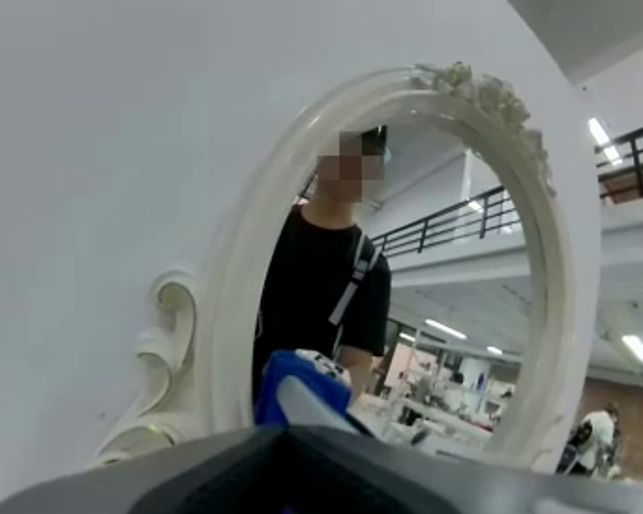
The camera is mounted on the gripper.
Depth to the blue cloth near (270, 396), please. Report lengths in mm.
224 mm
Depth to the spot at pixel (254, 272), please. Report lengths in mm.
240 mm
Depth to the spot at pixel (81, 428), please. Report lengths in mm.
169 mm
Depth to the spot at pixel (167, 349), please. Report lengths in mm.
204 mm
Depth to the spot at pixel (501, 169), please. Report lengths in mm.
432 mm
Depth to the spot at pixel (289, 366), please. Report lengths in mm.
234 mm
